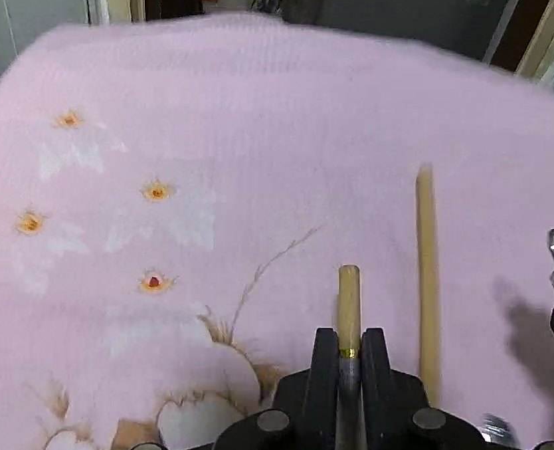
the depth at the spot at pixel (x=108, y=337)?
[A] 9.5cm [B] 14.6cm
[B] 14.6cm
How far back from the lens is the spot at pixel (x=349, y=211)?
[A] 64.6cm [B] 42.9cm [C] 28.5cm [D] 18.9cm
[D] 18.9cm
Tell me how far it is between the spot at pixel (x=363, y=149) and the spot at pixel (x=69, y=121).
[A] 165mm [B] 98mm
[A] 165mm
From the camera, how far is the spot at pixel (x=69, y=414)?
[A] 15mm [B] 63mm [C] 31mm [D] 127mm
[D] 127mm
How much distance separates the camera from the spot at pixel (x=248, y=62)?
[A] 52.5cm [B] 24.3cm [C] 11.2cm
[B] 24.3cm
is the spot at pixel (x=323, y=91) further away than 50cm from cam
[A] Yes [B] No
[B] No
